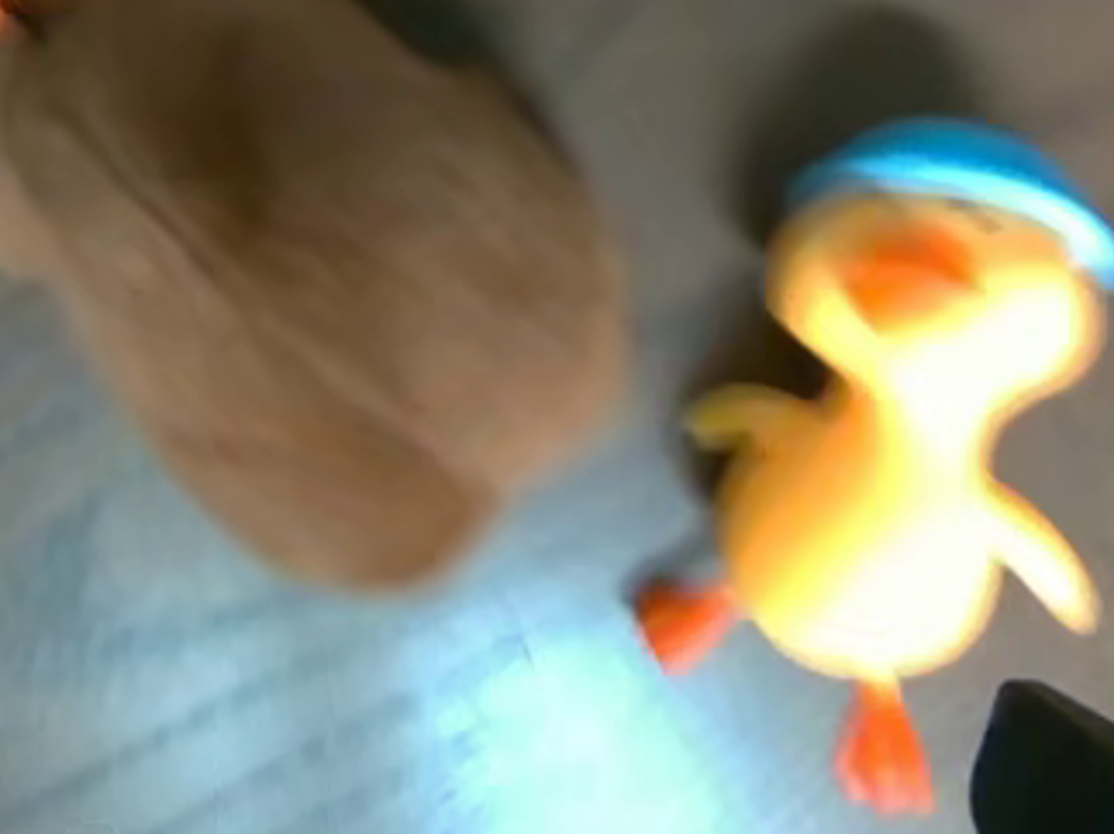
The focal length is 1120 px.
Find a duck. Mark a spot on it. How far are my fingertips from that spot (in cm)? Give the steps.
Where the fingertips would meet: pixel (422, 764), depth ≈ 9.5 cm
Duck: pixel (953, 267), depth ≈ 18.3 cm
Forward = object depth - fingertip depth = 18.3 - 9.5 = 8.8 cm
Right of the fingertips ≈ 8.7 cm
Down from the fingertips ≈ -4.9 cm
Total distance = sqrt(forward^2 + right^2 + down^2) = sqrt(8.8^2 + 8.7^2 + (-4.9)^2) = 13.3 cm
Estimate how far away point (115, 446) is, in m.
0.229
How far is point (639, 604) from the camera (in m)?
0.245
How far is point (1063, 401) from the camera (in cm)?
24.2
